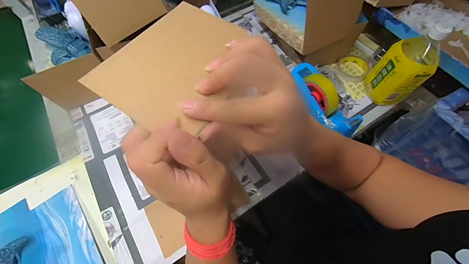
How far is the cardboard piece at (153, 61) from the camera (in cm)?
19.7
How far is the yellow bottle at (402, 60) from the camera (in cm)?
46.3
